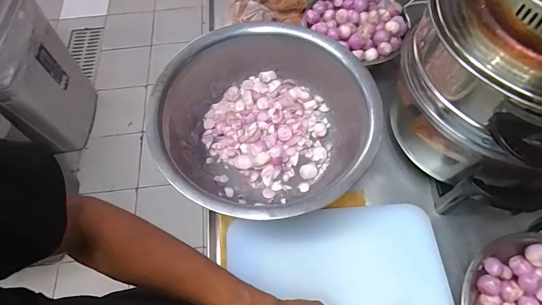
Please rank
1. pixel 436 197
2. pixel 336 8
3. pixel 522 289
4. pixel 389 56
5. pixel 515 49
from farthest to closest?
pixel 336 8
pixel 389 56
pixel 436 197
pixel 522 289
pixel 515 49

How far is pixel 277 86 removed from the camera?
0.701m

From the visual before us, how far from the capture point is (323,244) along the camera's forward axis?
0.582 metres

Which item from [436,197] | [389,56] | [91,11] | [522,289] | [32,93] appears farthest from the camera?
[91,11]

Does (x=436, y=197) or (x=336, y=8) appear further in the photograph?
(x=336, y=8)

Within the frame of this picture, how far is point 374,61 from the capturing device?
67.8 cm

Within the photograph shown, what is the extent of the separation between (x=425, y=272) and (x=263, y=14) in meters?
0.565

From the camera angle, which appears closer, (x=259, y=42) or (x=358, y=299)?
(x=358, y=299)

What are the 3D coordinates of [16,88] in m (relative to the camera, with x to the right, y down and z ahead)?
(-0.946, -0.239, 1.241)

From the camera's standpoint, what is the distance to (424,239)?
53.9 centimetres

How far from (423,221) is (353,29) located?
0.405m

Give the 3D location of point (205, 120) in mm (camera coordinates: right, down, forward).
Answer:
(-133, -65, 675)

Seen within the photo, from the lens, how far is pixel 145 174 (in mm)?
1672

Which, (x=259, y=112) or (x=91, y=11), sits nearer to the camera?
(x=259, y=112)

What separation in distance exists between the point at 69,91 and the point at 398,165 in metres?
1.470

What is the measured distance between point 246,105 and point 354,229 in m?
0.319

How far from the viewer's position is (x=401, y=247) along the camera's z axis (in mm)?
548

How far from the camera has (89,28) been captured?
209.0cm

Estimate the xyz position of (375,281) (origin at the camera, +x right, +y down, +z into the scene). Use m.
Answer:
(0.171, 0.211, 0.548)

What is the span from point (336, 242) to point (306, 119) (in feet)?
0.803

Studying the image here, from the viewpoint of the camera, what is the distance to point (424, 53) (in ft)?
1.639

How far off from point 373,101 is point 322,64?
158 millimetres

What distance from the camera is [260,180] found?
0.628 meters
